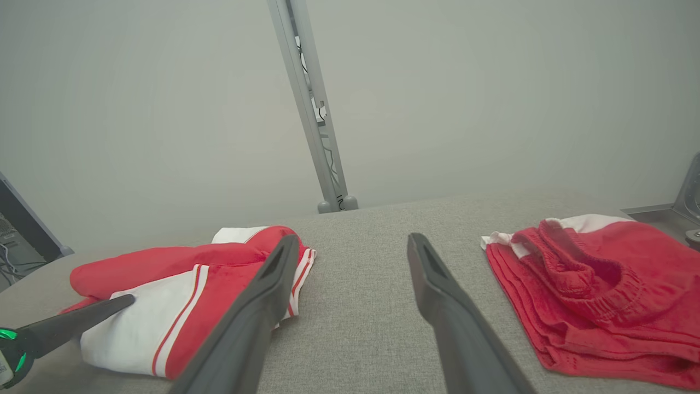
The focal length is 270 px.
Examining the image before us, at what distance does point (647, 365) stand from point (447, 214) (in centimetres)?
25.4

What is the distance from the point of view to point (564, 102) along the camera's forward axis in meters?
0.615

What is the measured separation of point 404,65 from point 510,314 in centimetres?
56.8

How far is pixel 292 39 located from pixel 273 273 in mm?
665

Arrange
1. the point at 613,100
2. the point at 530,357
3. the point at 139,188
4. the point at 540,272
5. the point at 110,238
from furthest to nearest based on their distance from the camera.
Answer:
1. the point at 110,238
2. the point at 139,188
3. the point at 613,100
4. the point at 540,272
5. the point at 530,357

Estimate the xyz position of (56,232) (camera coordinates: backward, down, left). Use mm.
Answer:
(-903, 47, 1026)

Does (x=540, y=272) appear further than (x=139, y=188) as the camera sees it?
No

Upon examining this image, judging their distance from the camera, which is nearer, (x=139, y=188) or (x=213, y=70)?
(x=213, y=70)

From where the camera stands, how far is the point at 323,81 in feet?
2.078

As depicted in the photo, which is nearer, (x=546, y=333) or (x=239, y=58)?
(x=546, y=333)

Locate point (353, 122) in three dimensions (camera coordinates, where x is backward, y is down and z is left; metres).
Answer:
(-0.678, -0.244, -0.009)

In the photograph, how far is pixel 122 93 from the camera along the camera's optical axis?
65.4 cm

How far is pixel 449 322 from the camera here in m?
0.070

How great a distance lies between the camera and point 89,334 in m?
0.253

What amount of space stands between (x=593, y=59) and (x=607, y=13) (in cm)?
8.8

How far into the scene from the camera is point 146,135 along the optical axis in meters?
0.709

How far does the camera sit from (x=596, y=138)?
2.133 ft

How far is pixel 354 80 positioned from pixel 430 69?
6.80 inches

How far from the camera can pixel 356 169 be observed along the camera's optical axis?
2.443 feet

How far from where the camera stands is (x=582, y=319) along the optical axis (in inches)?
7.85

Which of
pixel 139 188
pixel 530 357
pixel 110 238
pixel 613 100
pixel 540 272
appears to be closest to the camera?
pixel 530 357

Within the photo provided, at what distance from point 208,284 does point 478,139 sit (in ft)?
2.218

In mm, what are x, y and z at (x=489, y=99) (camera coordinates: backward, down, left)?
(-625, -280, -326)
